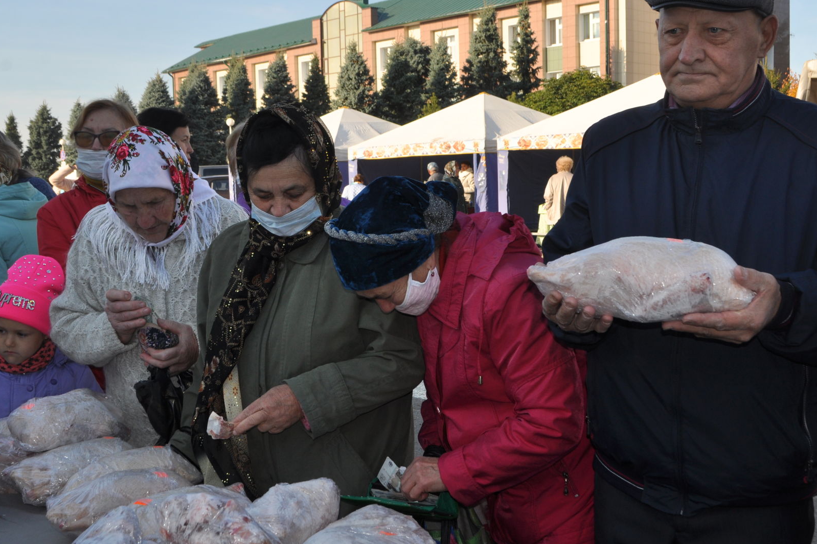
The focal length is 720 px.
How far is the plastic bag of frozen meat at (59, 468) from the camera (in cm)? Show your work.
Endpoints: (19, 490), (122, 439)
True size ≈ 34.1 cm
Size in pixels = √((122 - 19)² + (490 - 439)²) = 115 px
Distance = focal length × true size / size in pixels = 720 × 34.1 / 115 = 213.5 cm
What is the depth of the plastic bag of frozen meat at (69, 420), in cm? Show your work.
Endpoints: (9, 428), (121, 412)
True size ≈ 36.4 cm
Size in pixels = √((121 - 9)² + (428 - 412)²) = 113 px
Distance = focal length × true size / size in pixels = 720 × 36.4 / 113 = 231.9 cm
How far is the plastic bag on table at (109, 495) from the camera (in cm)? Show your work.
Endpoints: (49, 520), (171, 470)
True size ≈ 34.0 cm
Size in pixels = √((171 - 49)² + (520 - 470)²) = 132 px
Distance = focal length × true size / size in pixels = 720 × 34.0 / 132 = 185.5 cm
